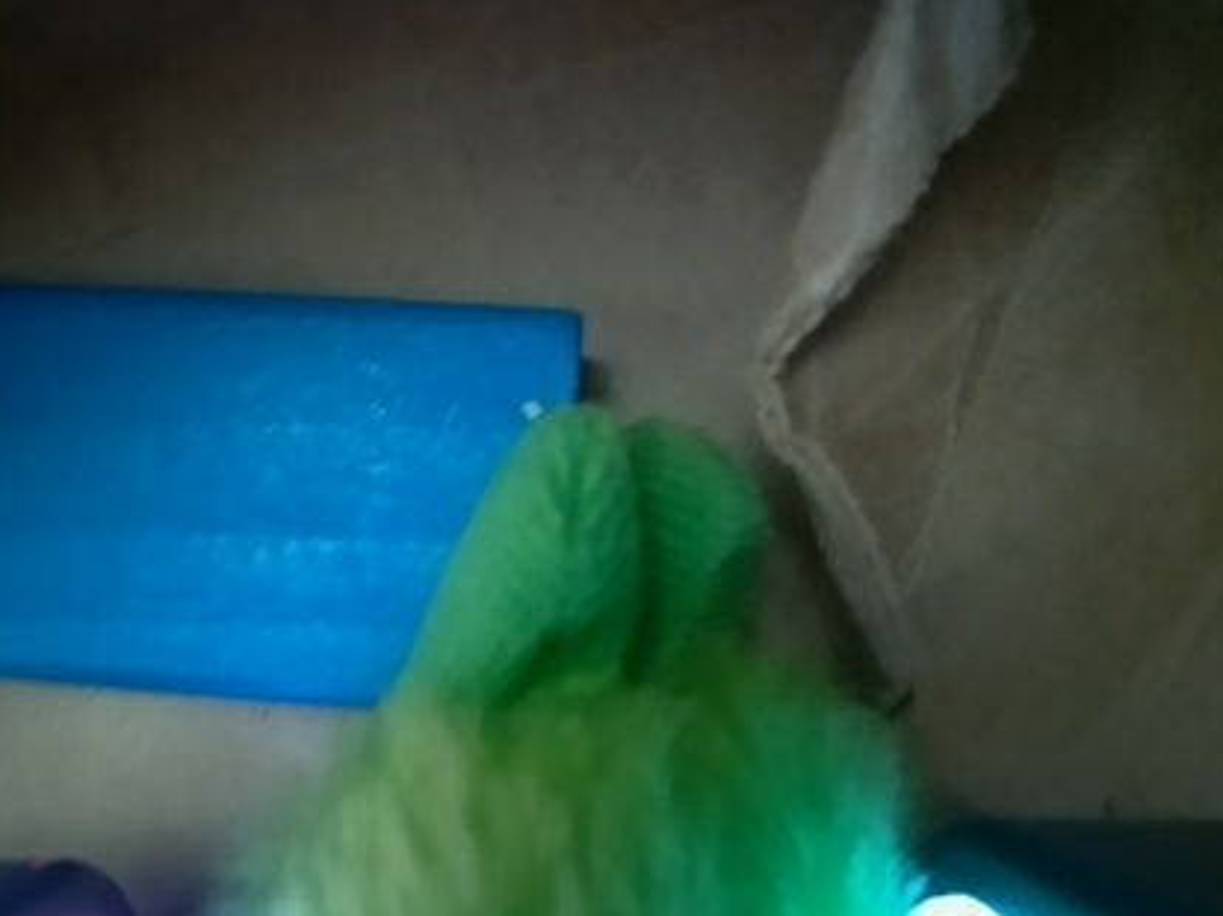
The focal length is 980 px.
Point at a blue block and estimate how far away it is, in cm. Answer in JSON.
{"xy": [107, 489], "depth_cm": 6.9}
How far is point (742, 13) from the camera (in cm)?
8.2
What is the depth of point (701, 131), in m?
0.081
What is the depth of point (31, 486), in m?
0.069
